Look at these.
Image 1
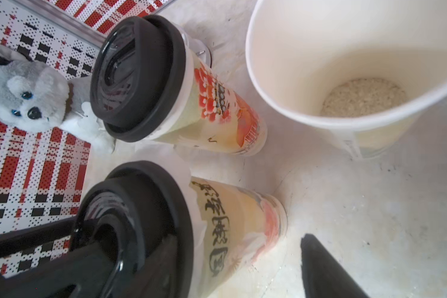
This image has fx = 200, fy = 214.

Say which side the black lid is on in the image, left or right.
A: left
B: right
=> A
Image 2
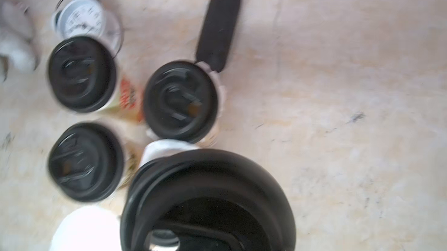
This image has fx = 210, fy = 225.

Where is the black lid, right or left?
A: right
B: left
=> B
